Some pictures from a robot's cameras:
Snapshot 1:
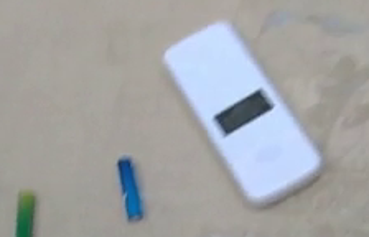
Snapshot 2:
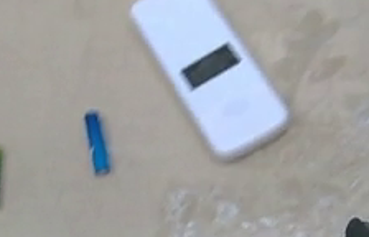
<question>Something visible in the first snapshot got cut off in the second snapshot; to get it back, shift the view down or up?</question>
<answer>up</answer>
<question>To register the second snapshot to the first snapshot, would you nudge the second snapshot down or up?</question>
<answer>down</answer>
